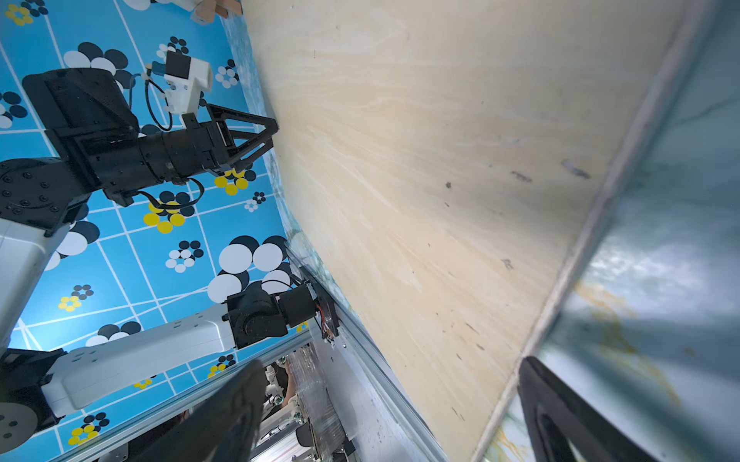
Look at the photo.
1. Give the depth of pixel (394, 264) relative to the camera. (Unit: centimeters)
The depth is 18.2 cm.
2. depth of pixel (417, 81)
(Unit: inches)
Roughly 4.6 in from the viewpoint.
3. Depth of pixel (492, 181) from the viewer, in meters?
0.097 m.
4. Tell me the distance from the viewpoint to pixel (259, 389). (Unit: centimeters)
Somewhere near 9.9 cm.
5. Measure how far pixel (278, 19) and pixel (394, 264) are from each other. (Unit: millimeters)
It comes to 247 mm.
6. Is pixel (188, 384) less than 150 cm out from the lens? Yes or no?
yes
